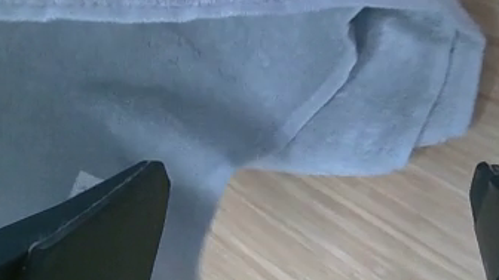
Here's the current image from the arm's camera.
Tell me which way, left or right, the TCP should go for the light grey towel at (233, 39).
Left
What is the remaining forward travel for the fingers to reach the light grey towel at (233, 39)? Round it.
About 12 cm
